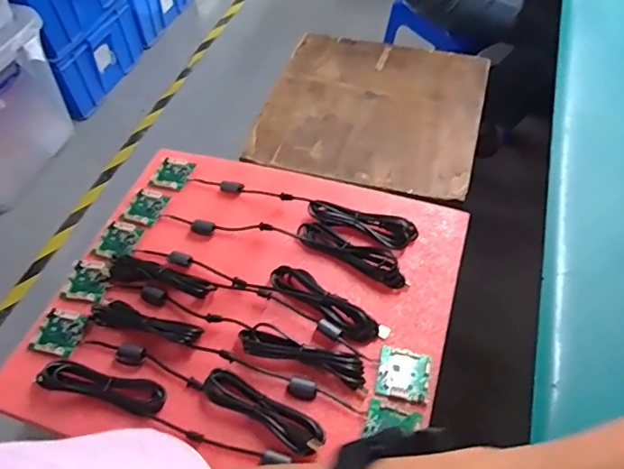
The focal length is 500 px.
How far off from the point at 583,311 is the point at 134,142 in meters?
1.478

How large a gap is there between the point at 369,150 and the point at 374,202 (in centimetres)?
21.0

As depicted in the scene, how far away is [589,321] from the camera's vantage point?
419mm

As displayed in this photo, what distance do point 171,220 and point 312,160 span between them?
0.968 ft

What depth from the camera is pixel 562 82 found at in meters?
0.577

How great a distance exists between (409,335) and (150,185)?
45.0cm

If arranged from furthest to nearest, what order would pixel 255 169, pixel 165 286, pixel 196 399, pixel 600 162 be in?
pixel 255 169, pixel 165 286, pixel 196 399, pixel 600 162

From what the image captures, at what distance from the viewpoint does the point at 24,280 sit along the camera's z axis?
1.338m

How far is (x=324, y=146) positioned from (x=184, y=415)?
0.538 metres

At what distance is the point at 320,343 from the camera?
0.614 m

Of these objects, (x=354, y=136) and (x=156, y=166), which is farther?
(x=354, y=136)

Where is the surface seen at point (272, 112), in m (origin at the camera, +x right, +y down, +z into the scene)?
(-0.077, -0.240, 0.988)

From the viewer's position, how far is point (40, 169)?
162.1 cm

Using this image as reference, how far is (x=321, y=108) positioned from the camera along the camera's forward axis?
0.990m

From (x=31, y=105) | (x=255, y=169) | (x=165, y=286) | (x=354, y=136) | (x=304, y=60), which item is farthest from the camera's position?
(x=31, y=105)

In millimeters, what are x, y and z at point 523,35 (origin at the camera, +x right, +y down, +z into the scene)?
(504, -474, 1199)

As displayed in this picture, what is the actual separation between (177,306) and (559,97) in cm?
51.7

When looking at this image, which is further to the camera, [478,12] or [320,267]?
[478,12]

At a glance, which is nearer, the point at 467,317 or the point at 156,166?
the point at 156,166

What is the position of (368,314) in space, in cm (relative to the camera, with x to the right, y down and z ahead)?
(7.0, 10.0, 62.9)

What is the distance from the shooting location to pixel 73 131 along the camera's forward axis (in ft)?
5.401

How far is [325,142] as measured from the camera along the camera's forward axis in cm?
93.3

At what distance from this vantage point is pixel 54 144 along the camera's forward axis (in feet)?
5.275
